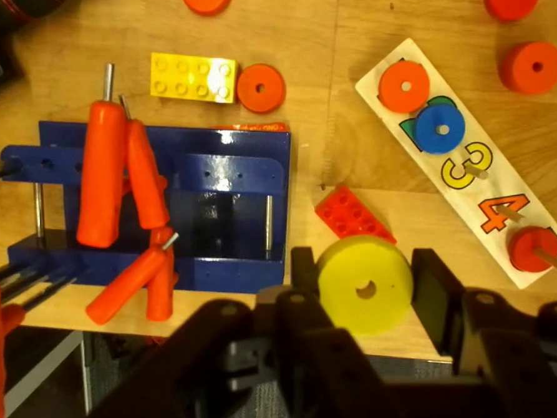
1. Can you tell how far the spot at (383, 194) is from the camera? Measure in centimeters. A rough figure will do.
37
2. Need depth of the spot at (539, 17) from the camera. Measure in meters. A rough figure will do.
0.34
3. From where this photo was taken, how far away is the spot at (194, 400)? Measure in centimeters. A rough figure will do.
9
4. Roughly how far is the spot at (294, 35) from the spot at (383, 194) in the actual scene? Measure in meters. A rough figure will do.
0.14
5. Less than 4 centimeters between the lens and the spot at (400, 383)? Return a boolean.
False
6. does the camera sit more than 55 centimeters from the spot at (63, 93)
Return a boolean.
False
